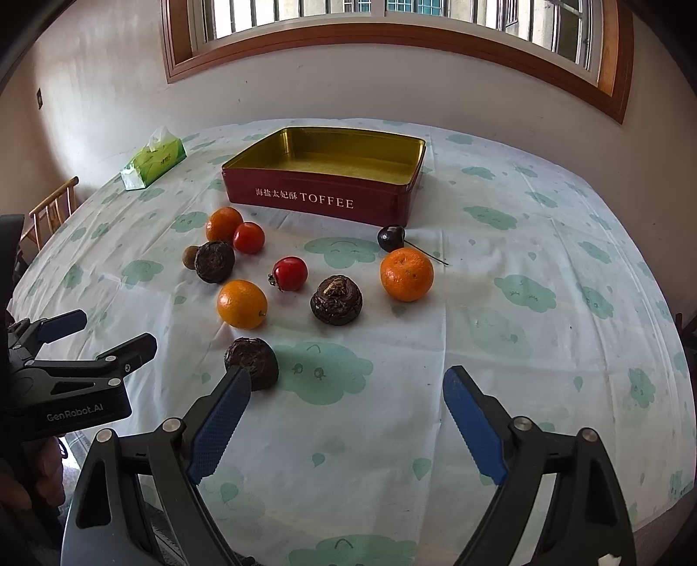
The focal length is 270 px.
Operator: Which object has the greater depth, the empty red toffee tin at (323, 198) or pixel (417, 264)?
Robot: empty red toffee tin at (323, 198)
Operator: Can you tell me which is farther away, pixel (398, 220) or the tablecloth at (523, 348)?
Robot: pixel (398, 220)
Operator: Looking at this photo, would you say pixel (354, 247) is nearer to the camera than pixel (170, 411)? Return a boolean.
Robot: false
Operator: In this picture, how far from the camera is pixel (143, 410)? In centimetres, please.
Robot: 14.6
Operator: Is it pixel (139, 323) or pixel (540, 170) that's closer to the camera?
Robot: pixel (139, 323)
